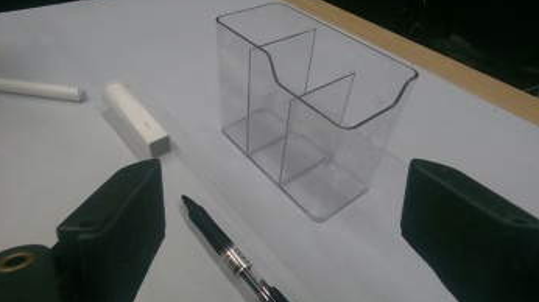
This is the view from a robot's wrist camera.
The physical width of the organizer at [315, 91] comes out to 12.9 cm.
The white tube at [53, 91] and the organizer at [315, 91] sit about 25.4 cm from each other.
